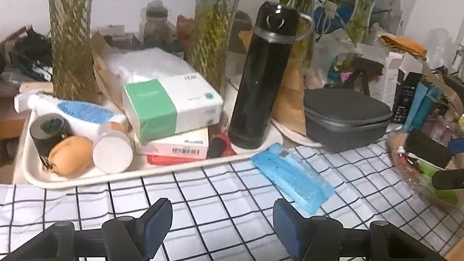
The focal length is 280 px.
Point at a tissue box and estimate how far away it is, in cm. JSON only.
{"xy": [167, 107], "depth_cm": 38.1}
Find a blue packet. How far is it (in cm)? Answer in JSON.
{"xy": [285, 170], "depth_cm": 41.9}
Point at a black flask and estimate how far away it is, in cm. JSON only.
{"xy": [277, 21], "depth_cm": 36.3}
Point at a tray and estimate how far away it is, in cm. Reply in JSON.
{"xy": [34, 170], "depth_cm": 32.7}
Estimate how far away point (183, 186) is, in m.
0.380
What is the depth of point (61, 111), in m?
0.392
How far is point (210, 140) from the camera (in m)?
0.440
